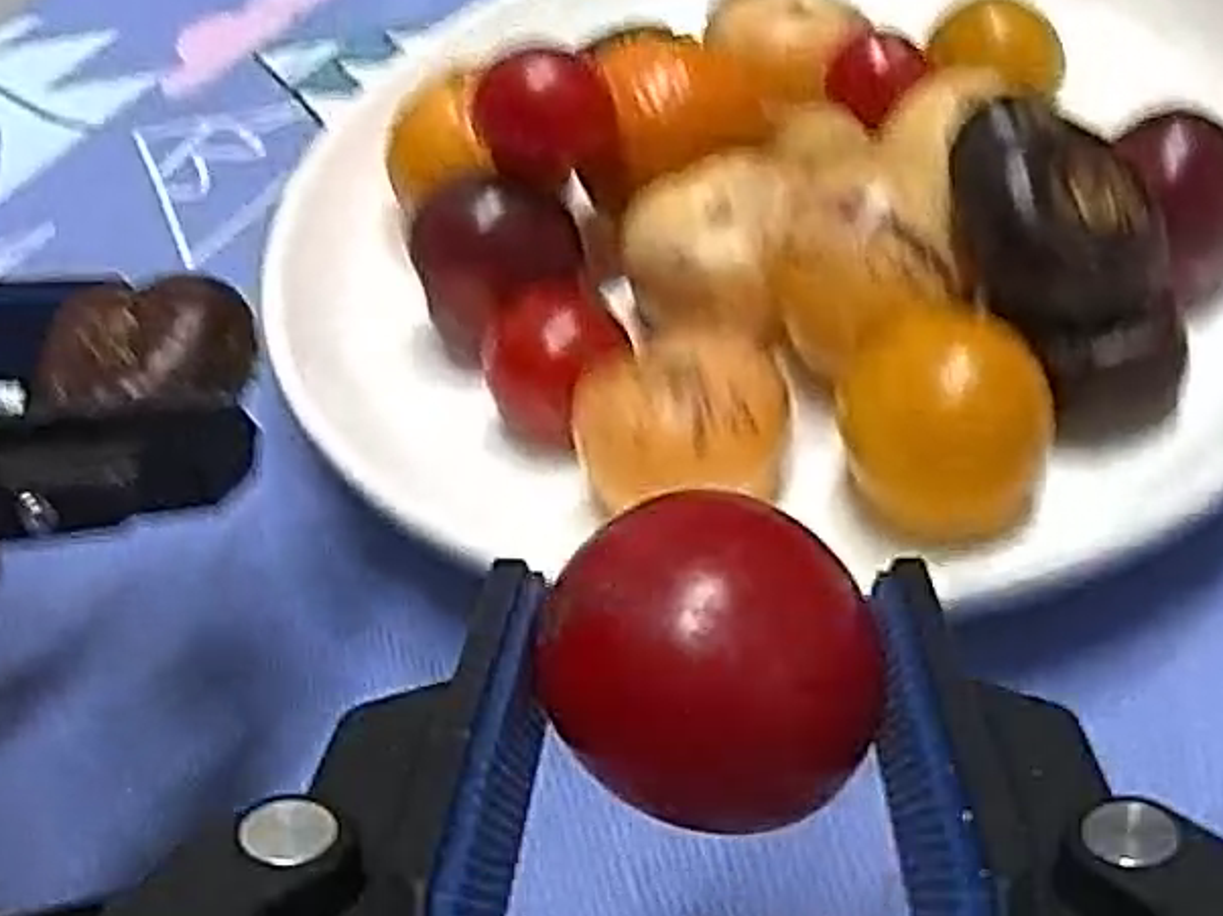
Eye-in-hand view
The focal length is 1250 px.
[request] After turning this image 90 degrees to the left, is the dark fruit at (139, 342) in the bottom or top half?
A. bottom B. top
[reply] A.
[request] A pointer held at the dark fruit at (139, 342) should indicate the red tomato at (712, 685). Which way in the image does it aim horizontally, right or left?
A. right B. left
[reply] A.
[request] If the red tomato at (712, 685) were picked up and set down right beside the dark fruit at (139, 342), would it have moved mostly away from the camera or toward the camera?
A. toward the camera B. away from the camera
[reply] B.
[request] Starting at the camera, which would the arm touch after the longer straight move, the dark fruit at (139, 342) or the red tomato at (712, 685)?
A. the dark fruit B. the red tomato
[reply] A.
